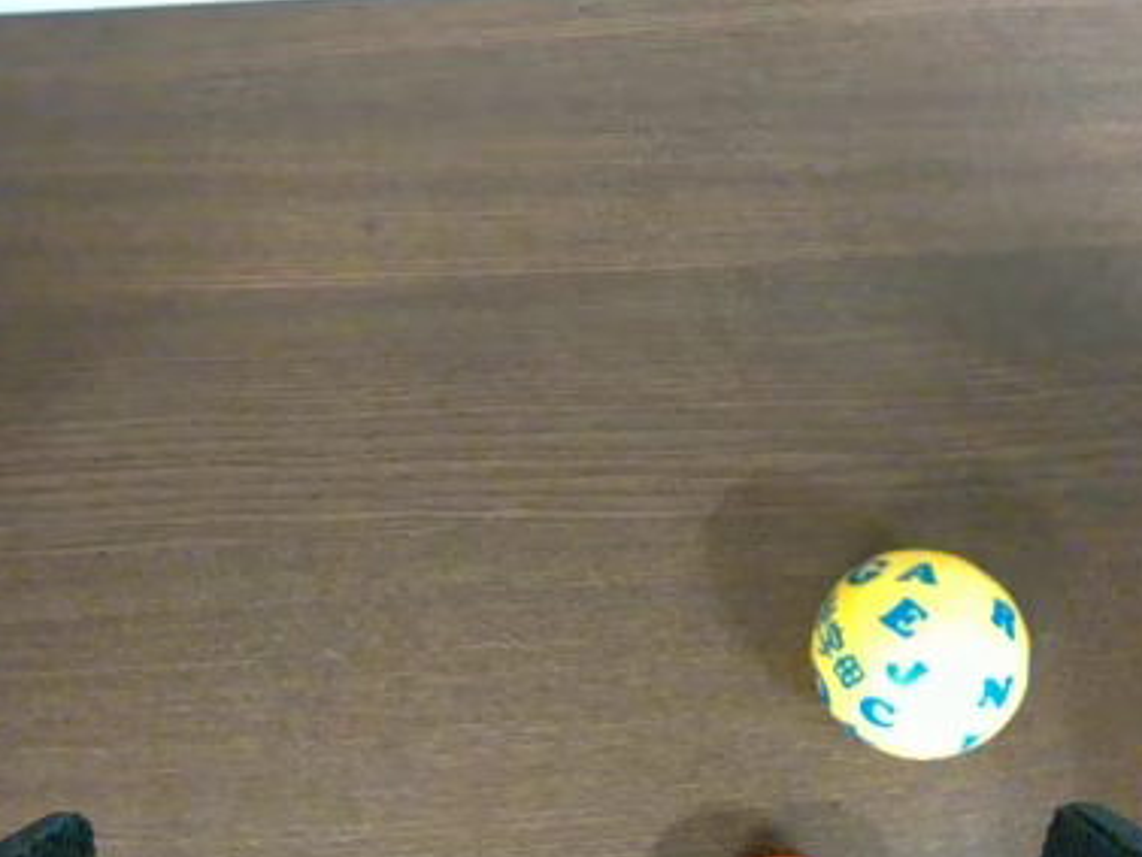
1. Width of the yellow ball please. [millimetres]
63
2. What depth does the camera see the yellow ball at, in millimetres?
290
